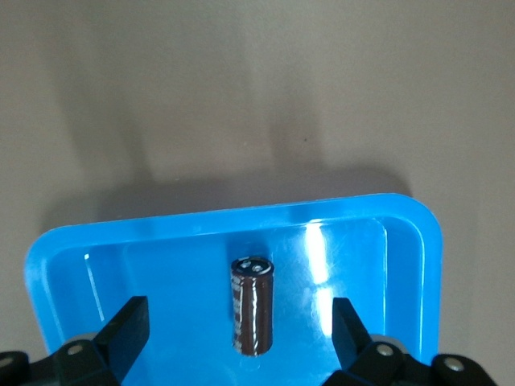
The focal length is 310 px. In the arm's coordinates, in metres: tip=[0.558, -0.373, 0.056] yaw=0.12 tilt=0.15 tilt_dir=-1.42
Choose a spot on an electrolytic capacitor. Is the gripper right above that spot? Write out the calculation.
Electrolytic capacitor: at (253, 305)
Where the gripper would land: (243, 281)
Error right in the picture ~ 0.005 m
Error up in the picture ~ -0.017 m
Picture right, in the arm's axes = (cos(yaw), sin(yaw)) = (cos(0.12), sin(0.12)) = (0.993, 0.120)
Picture up, in the arm's axes = (-sin(yaw), cos(yaw)) = (-0.120, 0.993)
Move = error right * picture right + error up * picture up = 0.005 * (0.993, 0.120) + (-0.017) * (-0.120, 0.993) = (0.007, -0.016) m
New position = tip + move = (0.558, -0.373) + (0.007, -0.016) = (0.565, -0.389) m
Length of the move = sqrt(0.007**2 + (-0.016)**2) = 0.017 m
Lined up (within 0.02 m)? 0.017 < 0.02, so yes
